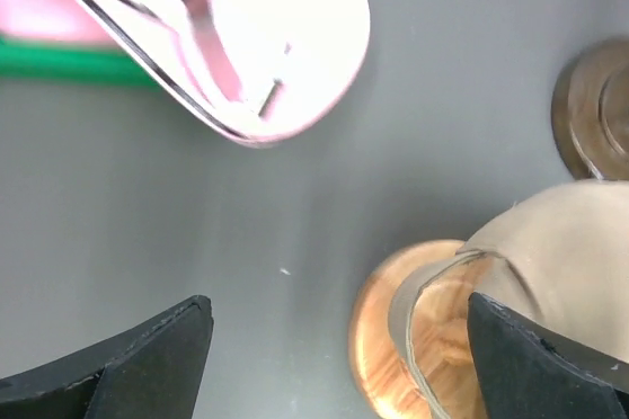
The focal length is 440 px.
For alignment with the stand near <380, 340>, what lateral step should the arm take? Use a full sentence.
The side-to-side move that centers the gripper on the stand near <380, 340> is 0.031 m to the right.
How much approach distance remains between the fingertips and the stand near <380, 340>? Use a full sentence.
Measured along the approach axis, the fingertips are short of the stand near <380, 340> by 0.073 m.
